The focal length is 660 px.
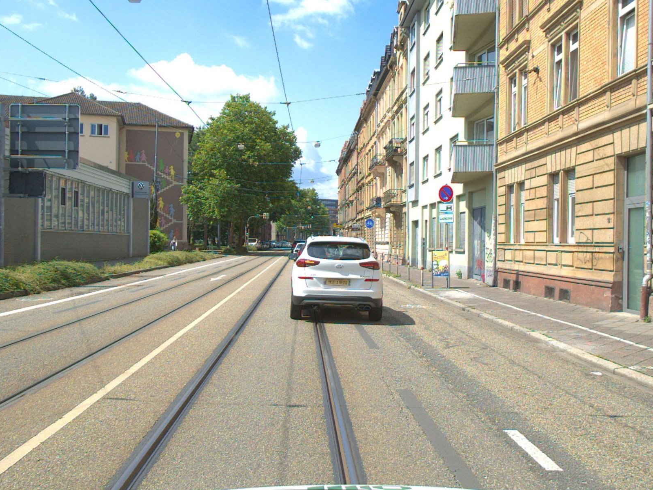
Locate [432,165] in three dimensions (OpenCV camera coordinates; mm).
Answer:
(5759, -4144, 35975)

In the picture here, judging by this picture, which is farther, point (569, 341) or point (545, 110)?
point (545, 110)

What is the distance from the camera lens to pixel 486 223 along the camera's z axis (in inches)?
988

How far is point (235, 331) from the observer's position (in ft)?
37.2

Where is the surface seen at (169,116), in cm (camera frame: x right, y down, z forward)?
(-1874, -1455, 7829)

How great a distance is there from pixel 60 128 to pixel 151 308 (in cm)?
1664

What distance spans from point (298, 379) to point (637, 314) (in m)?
9.62

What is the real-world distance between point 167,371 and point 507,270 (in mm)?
16832

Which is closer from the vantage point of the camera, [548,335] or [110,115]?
[548,335]

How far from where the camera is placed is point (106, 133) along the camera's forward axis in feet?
247

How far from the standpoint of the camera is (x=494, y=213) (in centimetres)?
2398

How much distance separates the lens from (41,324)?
1158 centimetres

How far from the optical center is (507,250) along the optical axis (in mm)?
22594

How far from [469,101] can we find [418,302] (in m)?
10.5

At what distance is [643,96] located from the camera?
1369 centimetres

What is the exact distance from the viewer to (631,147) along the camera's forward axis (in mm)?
14219

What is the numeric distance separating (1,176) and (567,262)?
72.9 ft

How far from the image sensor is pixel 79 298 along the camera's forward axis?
17.2 m

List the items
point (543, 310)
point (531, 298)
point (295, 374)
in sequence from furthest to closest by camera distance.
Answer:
point (531, 298)
point (543, 310)
point (295, 374)

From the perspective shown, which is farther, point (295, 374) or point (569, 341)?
point (569, 341)

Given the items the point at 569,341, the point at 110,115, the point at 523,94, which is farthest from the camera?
the point at 110,115

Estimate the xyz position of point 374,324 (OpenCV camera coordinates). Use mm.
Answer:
(917, 1447, 12712)

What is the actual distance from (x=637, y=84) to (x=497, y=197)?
994cm
